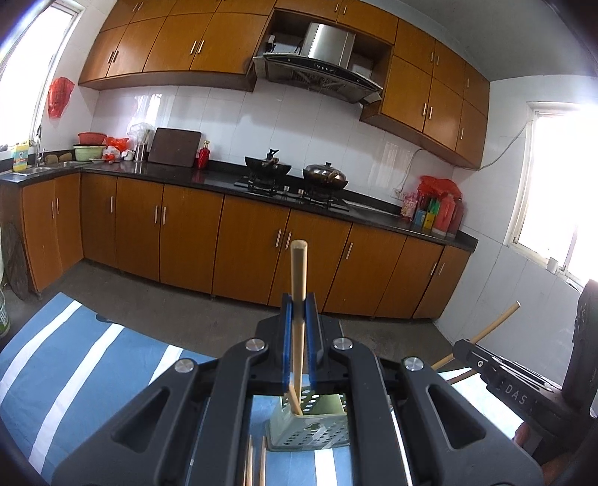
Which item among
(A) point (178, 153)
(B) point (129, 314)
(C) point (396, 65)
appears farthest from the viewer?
(A) point (178, 153)

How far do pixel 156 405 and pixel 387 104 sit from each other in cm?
167.0

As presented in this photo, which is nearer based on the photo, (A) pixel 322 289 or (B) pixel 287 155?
(A) pixel 322 289

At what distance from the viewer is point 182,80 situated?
122.4 cm

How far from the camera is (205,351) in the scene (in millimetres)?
1020

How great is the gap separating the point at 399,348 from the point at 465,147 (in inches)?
64.99

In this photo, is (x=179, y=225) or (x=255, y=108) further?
(x=255, y=108)

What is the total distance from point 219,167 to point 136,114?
97.9 centimetres

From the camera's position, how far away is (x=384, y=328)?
61.65 inches

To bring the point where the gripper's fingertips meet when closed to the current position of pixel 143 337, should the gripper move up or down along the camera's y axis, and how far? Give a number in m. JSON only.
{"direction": "down", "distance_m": 0.133}

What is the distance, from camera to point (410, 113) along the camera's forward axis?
1.272 metres

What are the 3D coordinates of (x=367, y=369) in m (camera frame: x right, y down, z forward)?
(0.022, 0.040, 0.062)

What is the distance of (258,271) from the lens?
1353 mm

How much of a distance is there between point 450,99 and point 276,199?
158.7cm

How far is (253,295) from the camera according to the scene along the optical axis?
4.637 feet

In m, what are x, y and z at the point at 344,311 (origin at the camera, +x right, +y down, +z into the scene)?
(0.320, 0.467, 1.531)

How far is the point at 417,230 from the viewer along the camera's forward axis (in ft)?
4.864

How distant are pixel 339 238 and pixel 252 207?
0.525 metres

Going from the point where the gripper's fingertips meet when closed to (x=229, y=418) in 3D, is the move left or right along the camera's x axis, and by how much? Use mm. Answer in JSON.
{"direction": "left", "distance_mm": 17}

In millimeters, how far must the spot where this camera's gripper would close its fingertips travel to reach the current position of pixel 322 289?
1350

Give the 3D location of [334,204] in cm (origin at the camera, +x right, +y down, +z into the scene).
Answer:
(23.2, -25.1, 144.2)

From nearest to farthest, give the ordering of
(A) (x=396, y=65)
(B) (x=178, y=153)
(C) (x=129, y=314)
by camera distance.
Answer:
(C) (x=129, y=314)
(A) (x=396, y=65)
(B) (x=178, y=153)

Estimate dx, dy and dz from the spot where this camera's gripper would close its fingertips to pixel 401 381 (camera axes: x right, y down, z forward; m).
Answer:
(0.034, 0.011, -0.070)

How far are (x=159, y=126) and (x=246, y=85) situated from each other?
79.4cm

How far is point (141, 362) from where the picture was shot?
0.888ft

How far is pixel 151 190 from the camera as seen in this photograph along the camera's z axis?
1093mm
